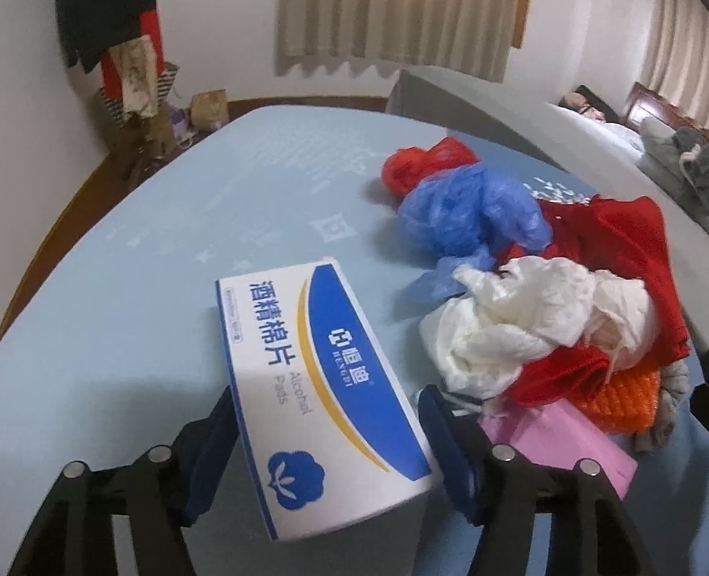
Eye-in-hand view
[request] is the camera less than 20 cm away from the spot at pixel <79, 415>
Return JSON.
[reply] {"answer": true}
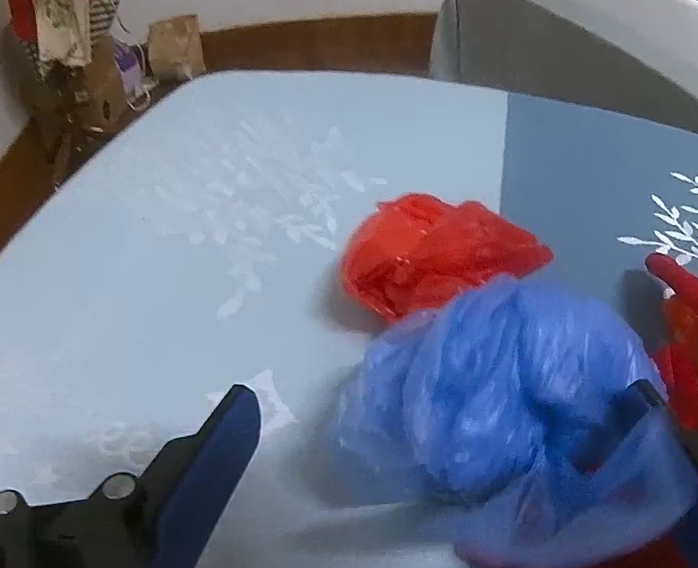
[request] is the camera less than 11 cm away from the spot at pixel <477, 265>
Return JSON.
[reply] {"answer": false}
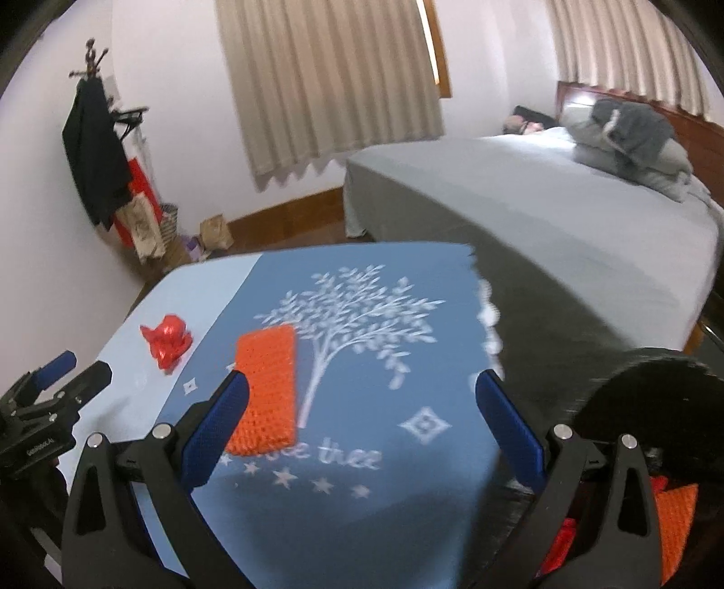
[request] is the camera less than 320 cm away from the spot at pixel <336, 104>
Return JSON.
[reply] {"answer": true}
